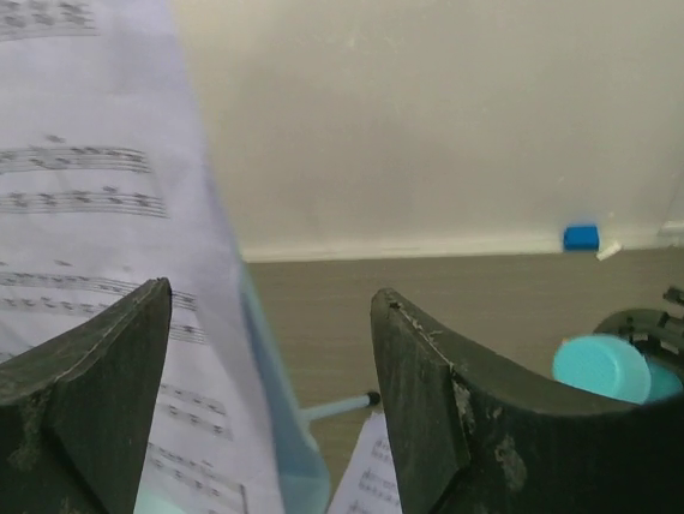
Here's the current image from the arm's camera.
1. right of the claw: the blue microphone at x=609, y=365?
yes
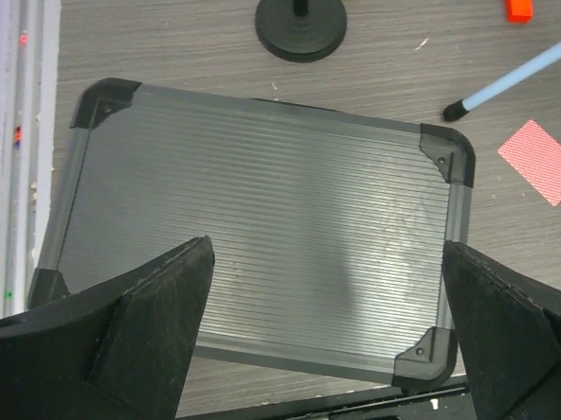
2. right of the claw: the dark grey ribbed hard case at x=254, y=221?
no
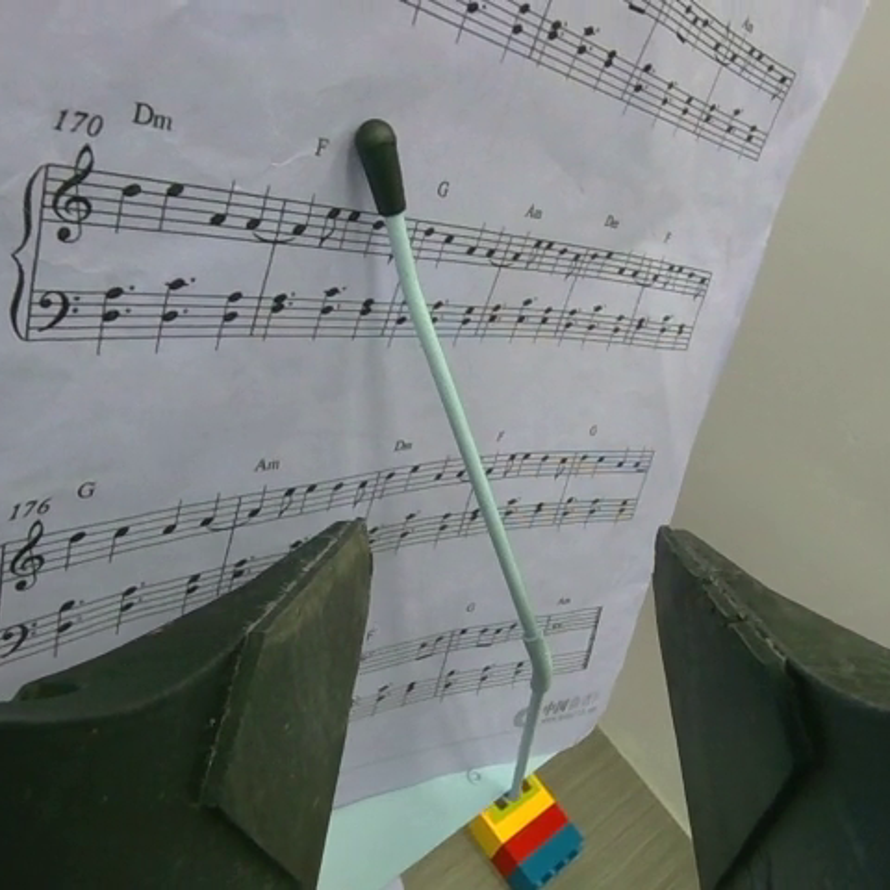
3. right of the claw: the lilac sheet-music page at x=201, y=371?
no
